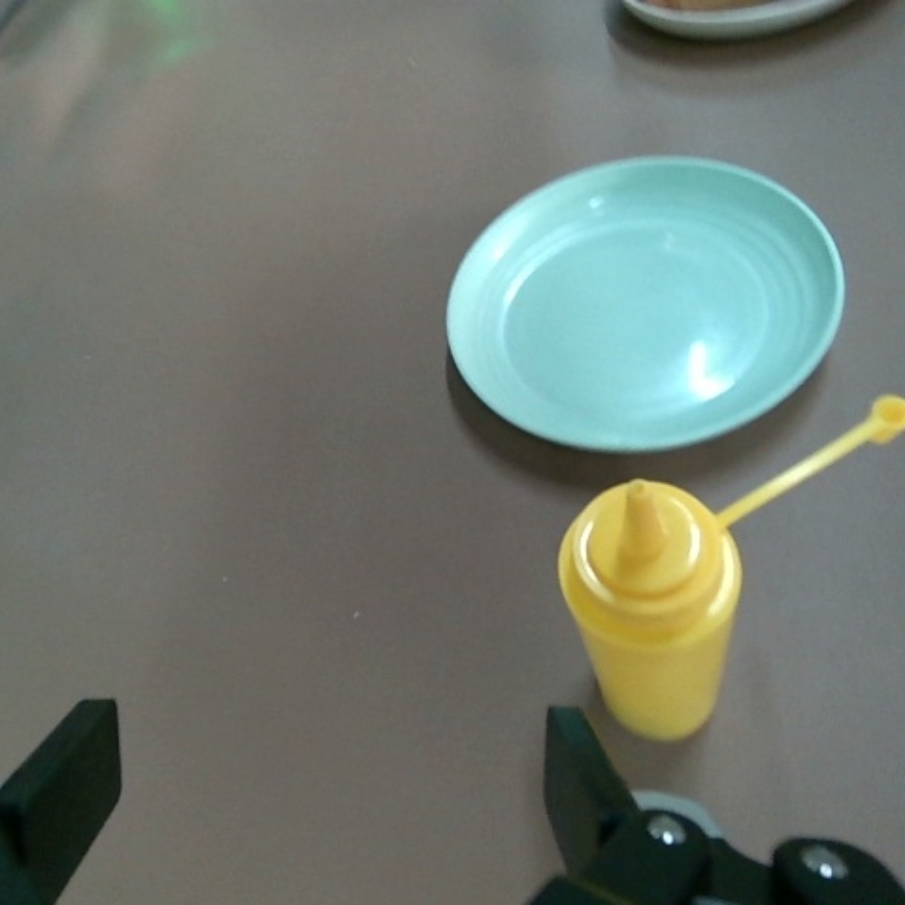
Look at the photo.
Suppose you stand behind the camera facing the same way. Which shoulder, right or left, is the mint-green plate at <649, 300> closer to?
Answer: Right
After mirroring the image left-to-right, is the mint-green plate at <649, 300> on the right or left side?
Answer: Left
